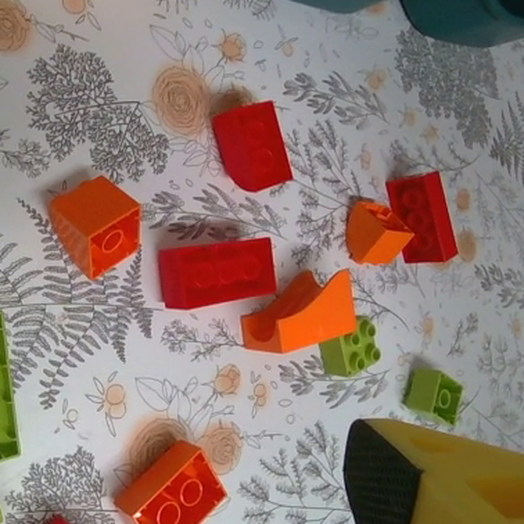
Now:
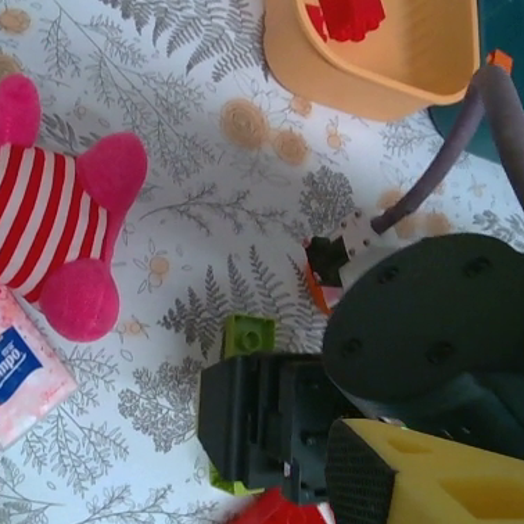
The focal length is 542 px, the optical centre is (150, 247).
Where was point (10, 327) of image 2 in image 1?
out of view
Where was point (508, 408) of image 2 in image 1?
moved
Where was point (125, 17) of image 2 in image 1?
out of view
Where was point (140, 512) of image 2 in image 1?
out of view
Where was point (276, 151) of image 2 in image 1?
out of view
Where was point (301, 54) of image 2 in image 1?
out of view
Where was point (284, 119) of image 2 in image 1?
out of view
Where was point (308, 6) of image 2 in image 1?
out of view
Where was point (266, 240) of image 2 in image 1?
out of view
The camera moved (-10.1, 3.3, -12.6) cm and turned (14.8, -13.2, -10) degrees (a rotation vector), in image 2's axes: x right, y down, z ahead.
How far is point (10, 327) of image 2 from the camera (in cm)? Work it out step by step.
In image 1: out of view, so can't triangulate
Depth ≈ 28.3 cm
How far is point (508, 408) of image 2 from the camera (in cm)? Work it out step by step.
In image 1: it moved, so can't triangulate
Depth ≈ 12.3 cm
